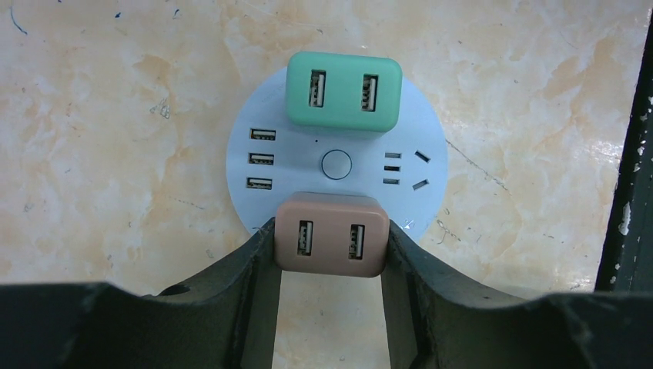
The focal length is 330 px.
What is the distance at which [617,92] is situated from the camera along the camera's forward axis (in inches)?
7.58

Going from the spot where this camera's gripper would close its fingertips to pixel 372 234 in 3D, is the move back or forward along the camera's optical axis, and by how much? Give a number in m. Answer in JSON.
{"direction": "back", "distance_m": 0.033}

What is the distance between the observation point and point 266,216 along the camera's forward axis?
0.509 ft

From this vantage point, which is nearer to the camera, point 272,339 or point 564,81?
point 272,339

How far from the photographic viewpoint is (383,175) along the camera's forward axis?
15.3cm

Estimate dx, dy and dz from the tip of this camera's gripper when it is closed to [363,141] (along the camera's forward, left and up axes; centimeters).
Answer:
(0.3, -1.5, 3.9)

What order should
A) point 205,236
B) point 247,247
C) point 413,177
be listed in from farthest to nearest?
point 205,236 > point 413,177 > point 247,247

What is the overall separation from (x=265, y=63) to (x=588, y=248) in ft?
0.708

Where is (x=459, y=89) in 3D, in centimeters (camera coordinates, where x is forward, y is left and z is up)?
(19.2, -7.4, 5.5)

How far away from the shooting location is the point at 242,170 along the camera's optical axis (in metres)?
0.156

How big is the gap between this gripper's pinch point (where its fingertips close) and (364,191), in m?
0.023

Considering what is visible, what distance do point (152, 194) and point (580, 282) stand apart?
0.826 feet

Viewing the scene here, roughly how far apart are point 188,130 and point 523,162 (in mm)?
194

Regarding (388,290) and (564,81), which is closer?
(388,290)

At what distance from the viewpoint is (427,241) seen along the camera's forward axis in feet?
0.623

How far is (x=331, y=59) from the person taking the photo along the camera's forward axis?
4.35 inches

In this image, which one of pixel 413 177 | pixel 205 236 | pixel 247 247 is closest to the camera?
pixel 247 247

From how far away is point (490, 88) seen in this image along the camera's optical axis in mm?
192

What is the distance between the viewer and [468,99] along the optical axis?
192 millimetres

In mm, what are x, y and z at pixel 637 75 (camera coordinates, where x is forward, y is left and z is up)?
(193, -179, 64)

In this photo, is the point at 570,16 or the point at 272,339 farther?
the point at 570,16

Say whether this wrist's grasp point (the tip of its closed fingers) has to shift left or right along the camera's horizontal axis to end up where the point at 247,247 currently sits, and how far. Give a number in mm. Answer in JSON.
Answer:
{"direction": "left", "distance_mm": 28}

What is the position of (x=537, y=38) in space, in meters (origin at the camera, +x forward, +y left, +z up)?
(0.193, -0.121, 0.086)

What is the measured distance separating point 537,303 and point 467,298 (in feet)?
0.084

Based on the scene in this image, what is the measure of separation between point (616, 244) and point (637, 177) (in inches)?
1.60

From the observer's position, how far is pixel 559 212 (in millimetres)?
191

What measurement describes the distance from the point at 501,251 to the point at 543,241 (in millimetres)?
25
